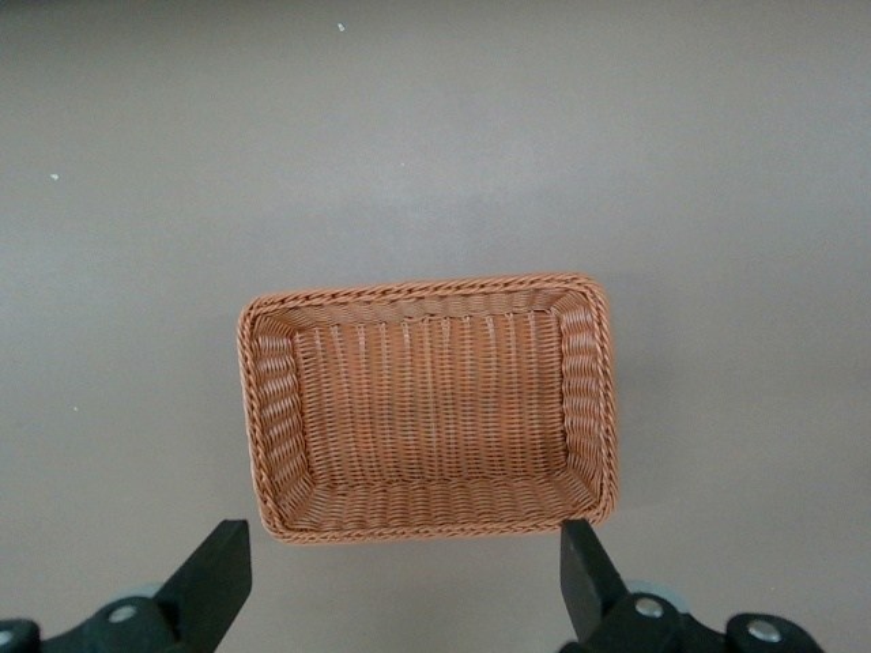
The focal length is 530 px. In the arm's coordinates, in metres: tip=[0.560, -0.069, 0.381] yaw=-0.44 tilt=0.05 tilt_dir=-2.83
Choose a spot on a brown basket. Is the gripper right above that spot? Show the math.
Brown basket: at (425, 408)
Spot straight below the gripper: (444, 347)
Gap right in the picture ~ -0.021 m
Gap up in the picture ~ -0.064 m
Picture right, in the arm's axes = (cos(yaw), sin(yaw)) = (cos(-0.44), sin(-0.44)) = (0.905, -0.426)
Picture up, in the arm's axes = (-sin(yaw), cos(yaw)) = (0.426, 0.905)
Move = gap right * picture right + gap up * picture up = -0.021 * (0.905, -0.426) + (-0.064) * (0.426, 0.905) = (-0.046, -0.049) m
Goal = tip + move = (0.560, -0.069) + (-0.046, -0.049) = (0.514, -0.118) m
Length of the move = sqrt((-0.046)**2 + (-0.049)**2) = 0.067 m
Lined up (within 0.02 m)? 0.067 >= 0.02, so no
